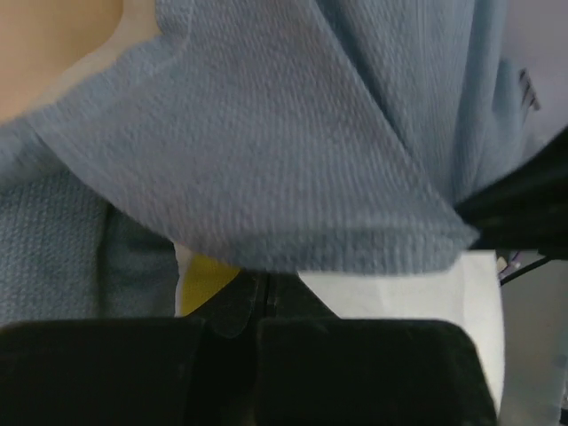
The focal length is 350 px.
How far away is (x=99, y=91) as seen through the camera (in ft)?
0.39

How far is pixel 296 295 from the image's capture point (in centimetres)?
9.3

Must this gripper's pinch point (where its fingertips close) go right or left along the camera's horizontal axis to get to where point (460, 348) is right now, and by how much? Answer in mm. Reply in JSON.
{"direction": "right", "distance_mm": 23}

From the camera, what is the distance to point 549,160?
9.5cm

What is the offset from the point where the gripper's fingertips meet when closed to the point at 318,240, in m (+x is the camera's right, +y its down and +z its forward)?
(0.015, -0.010, -0.053)

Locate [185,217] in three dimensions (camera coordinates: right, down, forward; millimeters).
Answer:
(-28, 0, 98)

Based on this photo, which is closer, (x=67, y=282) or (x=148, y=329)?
(x=148, y=329)

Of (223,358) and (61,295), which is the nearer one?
(223,358)

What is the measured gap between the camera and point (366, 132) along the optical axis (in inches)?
4.36

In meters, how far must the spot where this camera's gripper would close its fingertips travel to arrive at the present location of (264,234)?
0.06

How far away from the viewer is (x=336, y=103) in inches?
4.52

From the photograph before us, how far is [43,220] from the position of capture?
0.398 ft

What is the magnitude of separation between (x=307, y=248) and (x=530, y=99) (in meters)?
0.71

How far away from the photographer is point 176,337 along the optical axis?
0.112 feet

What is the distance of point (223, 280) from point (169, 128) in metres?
0.05

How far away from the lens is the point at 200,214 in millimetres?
98

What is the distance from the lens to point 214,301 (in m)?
0.09

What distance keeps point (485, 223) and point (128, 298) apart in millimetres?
134

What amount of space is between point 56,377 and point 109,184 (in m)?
0.08

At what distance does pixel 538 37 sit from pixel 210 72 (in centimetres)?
62.1

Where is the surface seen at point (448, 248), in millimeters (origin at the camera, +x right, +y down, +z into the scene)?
(45, 9, 96)

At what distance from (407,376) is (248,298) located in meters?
0.06

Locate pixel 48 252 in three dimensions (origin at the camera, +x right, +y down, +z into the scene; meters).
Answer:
(-0.085, 0.012, 0.123)
